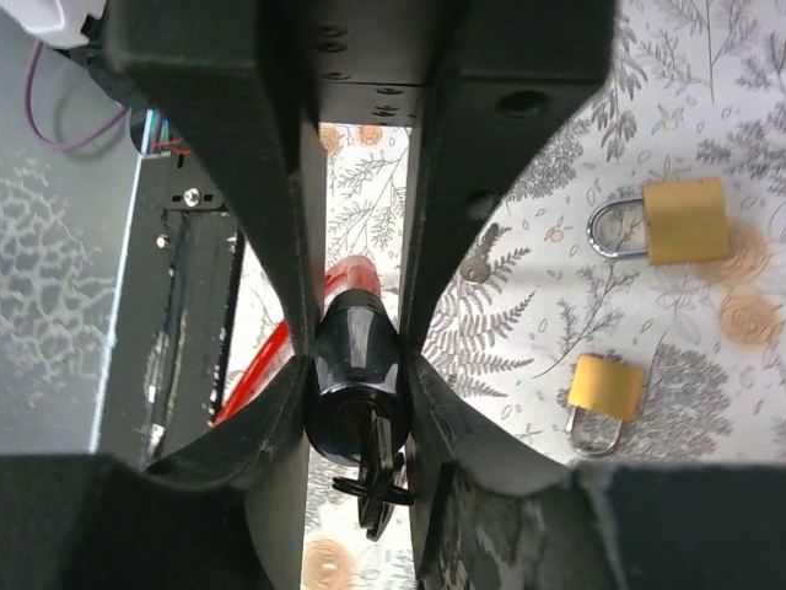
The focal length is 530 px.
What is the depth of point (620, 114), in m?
0.337
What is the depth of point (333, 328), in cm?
14.6
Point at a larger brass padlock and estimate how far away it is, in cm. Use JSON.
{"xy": [684, 203], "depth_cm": 30.1}
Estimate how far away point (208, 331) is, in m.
0.441
